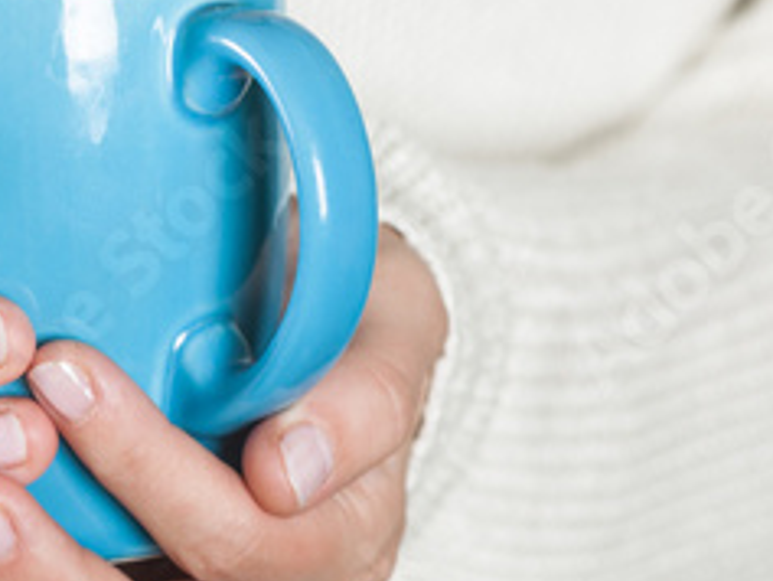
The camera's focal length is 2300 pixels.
> The mug handle at column 318, row 197 width?
0.036 metres
